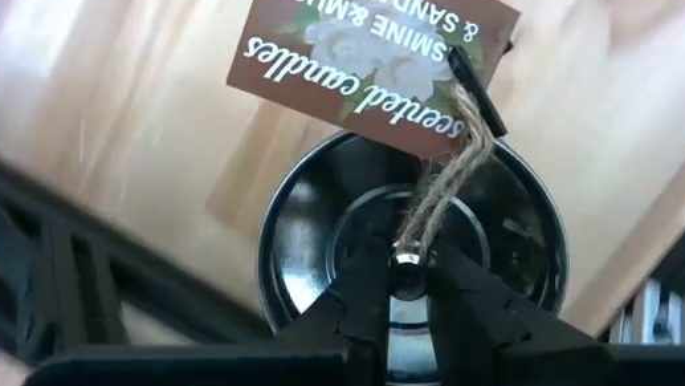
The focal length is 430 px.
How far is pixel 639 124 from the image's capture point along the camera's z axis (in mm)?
189

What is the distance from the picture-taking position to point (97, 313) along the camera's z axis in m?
0.164

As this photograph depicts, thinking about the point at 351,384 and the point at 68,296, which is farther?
the point at 68,296

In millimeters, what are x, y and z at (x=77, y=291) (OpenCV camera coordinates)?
(-101, 37, 170)

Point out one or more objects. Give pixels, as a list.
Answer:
- twine-tied scented-candle tag (371,52)
- dark round candle jar (412,238)

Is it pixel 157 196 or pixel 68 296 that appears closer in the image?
pixel 68 296

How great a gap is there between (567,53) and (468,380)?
0.164 meters

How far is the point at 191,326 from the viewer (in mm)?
209

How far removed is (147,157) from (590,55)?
20.8 centimetres

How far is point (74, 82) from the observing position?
7.83 inches

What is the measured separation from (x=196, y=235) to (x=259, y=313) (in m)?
0.051

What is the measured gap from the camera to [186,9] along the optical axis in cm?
18.7

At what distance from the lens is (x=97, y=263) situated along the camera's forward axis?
19.0 cm

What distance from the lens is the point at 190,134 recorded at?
0.203 metres

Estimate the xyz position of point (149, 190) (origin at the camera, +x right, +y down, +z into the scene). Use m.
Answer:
(-0.093, -0.001, 0.212)

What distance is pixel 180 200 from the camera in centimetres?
21.2

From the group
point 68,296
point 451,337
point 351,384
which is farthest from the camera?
point 68,296

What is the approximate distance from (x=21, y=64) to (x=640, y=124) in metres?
0.283
